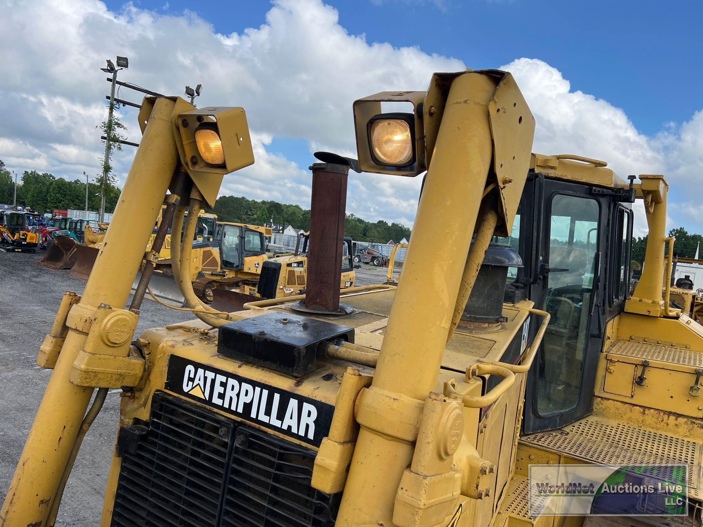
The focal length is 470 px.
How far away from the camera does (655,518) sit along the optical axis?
287 cm

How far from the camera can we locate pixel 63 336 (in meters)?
2.20

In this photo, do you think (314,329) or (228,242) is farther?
(228,242)

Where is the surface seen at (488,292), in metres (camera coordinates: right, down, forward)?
(0.75, 0.16, 2.62)

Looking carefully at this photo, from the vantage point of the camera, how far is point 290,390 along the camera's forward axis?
174cm

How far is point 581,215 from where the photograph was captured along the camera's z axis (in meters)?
3.49

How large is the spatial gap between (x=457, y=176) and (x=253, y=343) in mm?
1020

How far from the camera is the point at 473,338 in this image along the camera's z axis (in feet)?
7.97

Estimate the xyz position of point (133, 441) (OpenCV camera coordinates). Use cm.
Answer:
(-94, 77, 205)

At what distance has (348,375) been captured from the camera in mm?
1411

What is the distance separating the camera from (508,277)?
3.42m

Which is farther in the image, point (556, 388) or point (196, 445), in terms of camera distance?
point (556, 388)

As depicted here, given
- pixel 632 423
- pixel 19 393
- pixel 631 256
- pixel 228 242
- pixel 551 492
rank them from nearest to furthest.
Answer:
1. pixel 551 492
2. pixel 632 423
3. pixel 631 256
4. pixel 19 393
5. pixel 228 242

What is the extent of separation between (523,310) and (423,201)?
6.11 feet

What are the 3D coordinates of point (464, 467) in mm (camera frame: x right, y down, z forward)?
(343, 617, 1438)

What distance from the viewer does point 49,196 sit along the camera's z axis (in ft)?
233

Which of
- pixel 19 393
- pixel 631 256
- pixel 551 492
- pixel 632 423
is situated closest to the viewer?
pixel 551 492

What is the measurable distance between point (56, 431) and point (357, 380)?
149 cm

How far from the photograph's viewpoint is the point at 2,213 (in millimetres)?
25734

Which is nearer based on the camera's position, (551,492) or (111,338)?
(111,338)

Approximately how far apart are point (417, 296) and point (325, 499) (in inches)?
30.9

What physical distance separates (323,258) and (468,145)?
1.36 metres

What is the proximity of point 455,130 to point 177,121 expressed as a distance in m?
1.34
